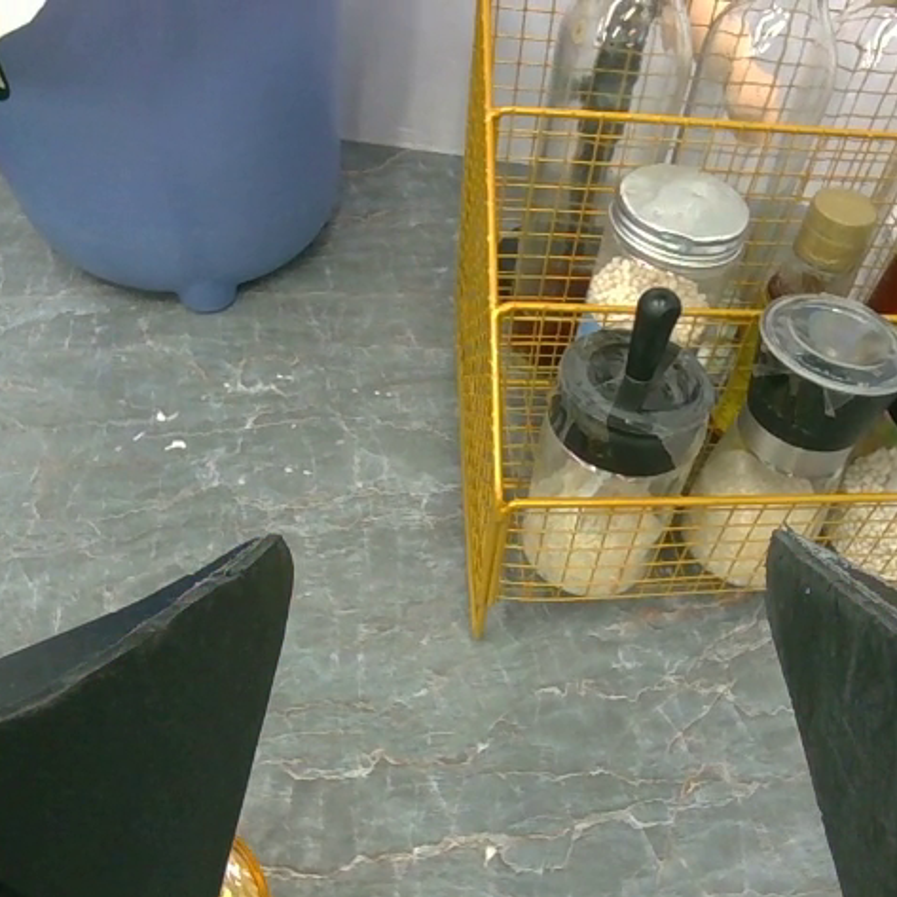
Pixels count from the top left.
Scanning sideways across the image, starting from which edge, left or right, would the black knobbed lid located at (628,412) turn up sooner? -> Right.
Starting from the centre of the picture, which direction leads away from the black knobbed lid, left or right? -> Left.
